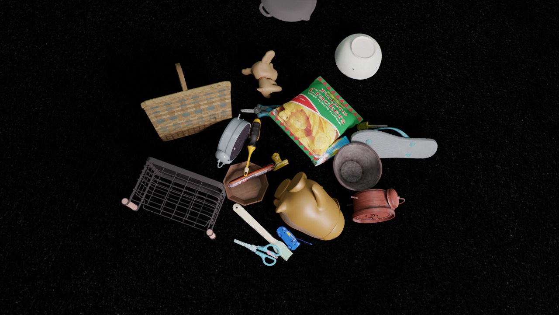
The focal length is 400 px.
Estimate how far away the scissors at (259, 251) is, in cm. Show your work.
Edges: (235, 239), (272, 265)
True size across the line of sight ≈ 12.7 cm
Apparent size = √((272 - 235)² + (265 - 239)²) = 45 px
Depth = focal length · true size / apparent size = 400 · 12.7 / 45 = 112.9 cm
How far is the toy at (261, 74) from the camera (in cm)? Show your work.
Edges: (258, 61), (279, 91)
True size across the line of sight ≈ 11.3 cm
Apparent size = √((279 - 258)² + (91 - 61)²) = 37 px
Depth = focal length · true size / apparent size = 400 · 11.3 / 37 = 122.2 cm
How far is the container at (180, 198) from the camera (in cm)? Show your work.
Edges: (121, 201), (215, 235)
True size across the line of sight ≈ 26.5 cm
Apparent size = √((215 - 121)² + (235 - 201)²) = 100 px
Depth = focal length · true size / apparent size = 400 · 26.5 / 100 = 106.0 cm
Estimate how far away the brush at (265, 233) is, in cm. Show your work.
Edges: (234, 203), (289, 257)
True size across the line of sight ≈ 21.8 cm
Apparent size = √((289 - 234)² + (257 - 203)²) = 77 px
Depth = focal length · true size / apparent size = 400 · 21.8 / 77 = 113.2 cm
